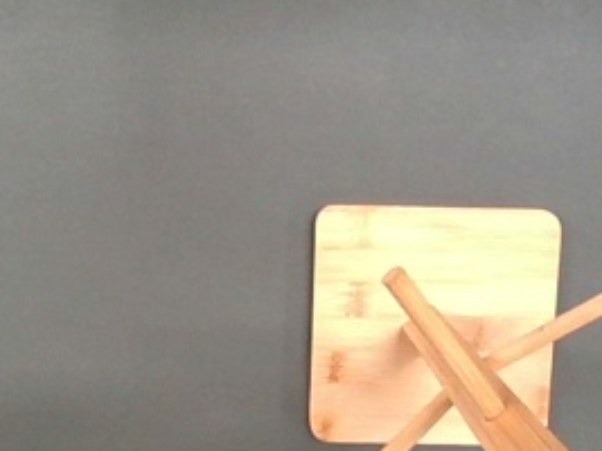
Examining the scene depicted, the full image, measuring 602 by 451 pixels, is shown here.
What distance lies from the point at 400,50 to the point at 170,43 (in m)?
0.151

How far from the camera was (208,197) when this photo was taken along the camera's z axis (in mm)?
586

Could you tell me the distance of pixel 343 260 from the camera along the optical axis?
0.583m

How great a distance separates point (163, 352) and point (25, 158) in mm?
160

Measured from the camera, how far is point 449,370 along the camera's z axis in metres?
0.377

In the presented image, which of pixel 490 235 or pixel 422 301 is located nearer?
pixel 422 301

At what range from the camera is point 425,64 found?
0.586 metres

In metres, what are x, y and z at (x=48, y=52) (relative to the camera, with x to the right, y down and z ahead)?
(-0.167, -0.113, 0.573)

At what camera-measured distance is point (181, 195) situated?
1.919ft

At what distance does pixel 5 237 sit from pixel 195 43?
18.2 cm

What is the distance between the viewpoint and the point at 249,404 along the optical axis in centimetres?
59.9

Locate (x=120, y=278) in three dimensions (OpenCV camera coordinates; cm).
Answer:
(-12.3, 3.6, 58.7)

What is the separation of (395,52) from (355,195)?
0.097 metres

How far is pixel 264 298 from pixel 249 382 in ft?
0.194

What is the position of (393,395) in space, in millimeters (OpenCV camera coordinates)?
(62, 116, 592)

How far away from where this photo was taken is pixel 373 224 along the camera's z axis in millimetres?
583

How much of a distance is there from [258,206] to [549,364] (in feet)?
0.738

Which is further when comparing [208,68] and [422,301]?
[208,68]

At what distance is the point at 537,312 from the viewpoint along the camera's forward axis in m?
0.593

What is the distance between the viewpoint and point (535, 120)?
0.592 metres
